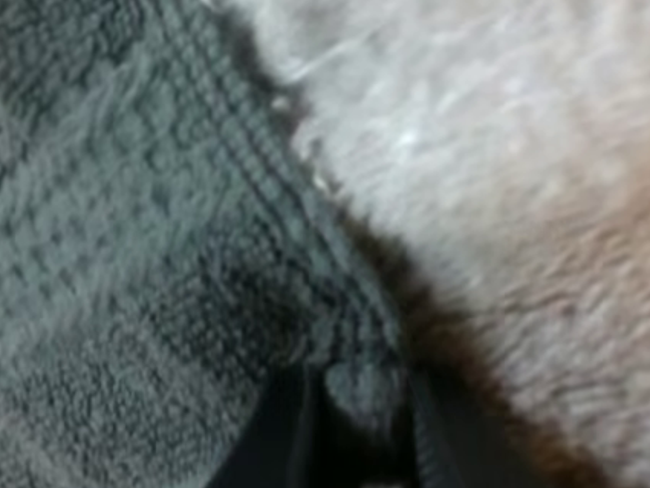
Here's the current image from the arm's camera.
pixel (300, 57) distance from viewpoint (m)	0.119
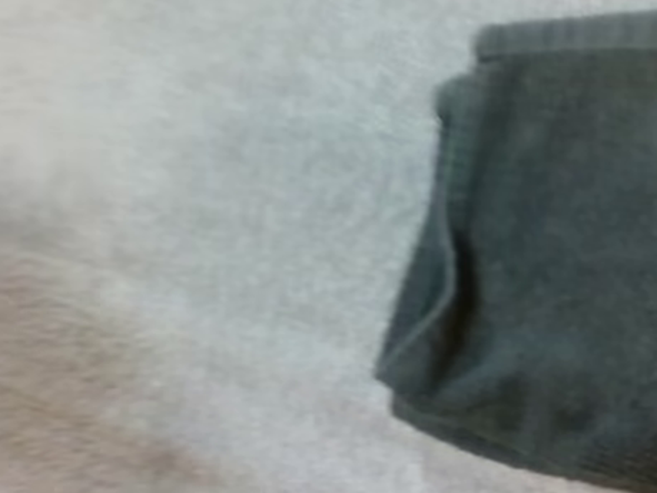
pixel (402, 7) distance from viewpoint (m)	0.362
